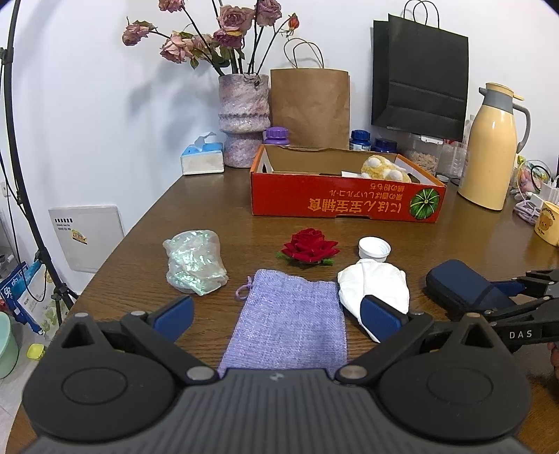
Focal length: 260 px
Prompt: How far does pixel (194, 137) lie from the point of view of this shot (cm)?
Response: Around 70.9 cm.

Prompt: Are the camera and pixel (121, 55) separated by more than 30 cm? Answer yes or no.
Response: yes

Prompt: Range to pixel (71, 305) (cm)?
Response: The camera is 59.8 cm from pixel (71, 305).

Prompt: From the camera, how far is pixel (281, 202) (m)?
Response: About 0.391 m.

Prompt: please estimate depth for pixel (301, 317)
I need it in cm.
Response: 22.3 cm or so.

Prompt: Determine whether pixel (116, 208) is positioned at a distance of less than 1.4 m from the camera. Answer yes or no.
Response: yes

